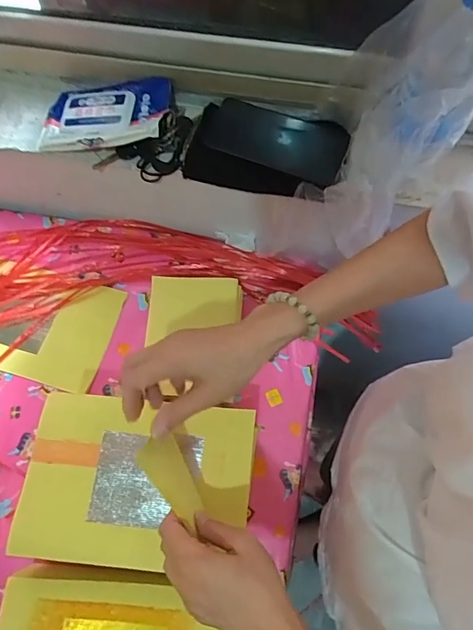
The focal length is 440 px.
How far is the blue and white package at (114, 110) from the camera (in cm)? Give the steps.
Opposite edges: (43, 127), (174, 105)
True span ≈ 17.0 cm
Span in the image = sqrt((174 - 43)^2 + (127 - 105)^2) = 133 px
Distance = focal length * true span / span in the image = 440 * 17.0 / 133 = 56.2 cm
